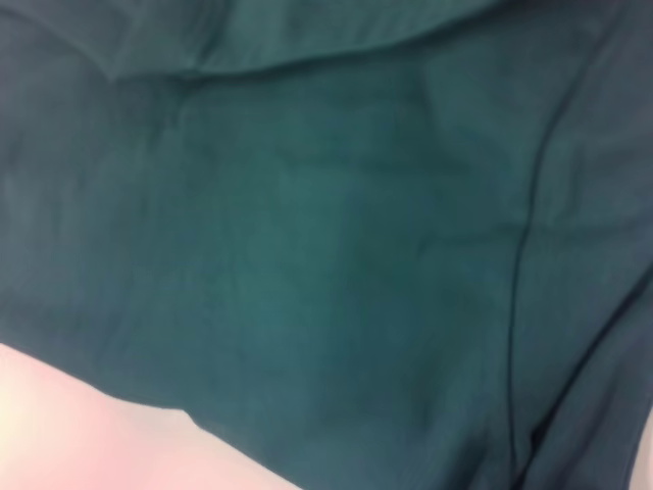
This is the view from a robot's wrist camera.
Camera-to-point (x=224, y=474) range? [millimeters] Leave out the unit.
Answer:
229
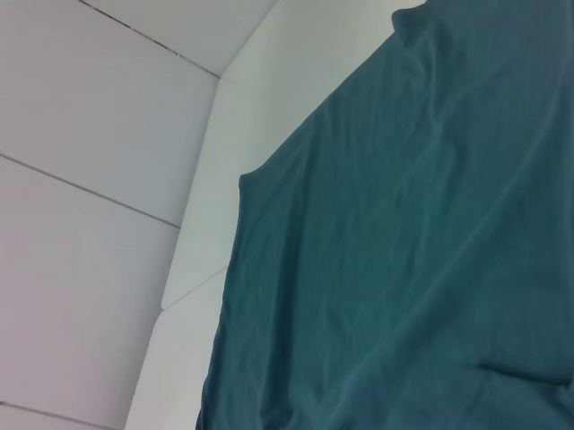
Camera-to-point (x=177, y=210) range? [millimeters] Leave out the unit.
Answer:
1140
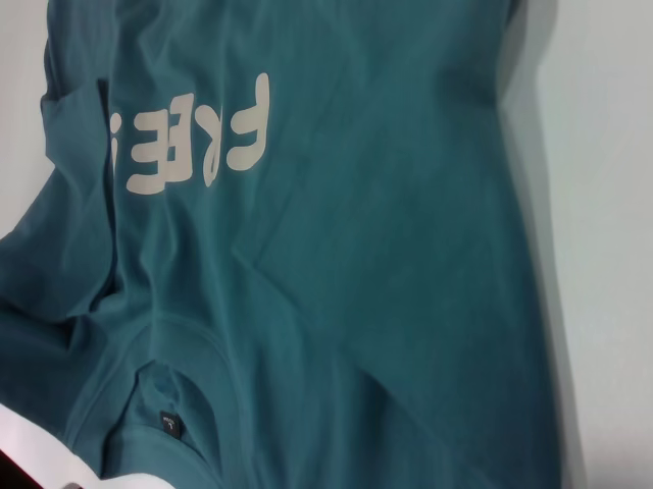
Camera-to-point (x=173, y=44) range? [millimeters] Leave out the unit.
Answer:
381
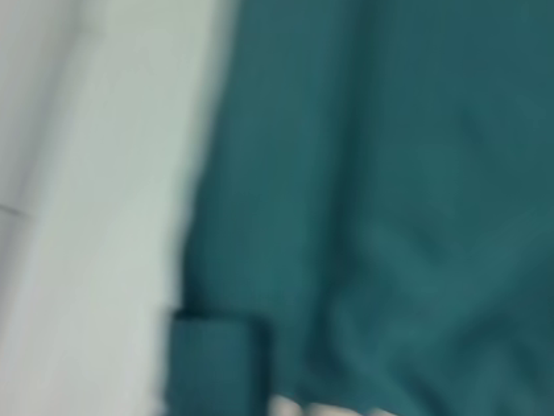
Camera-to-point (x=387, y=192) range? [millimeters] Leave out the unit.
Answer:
417
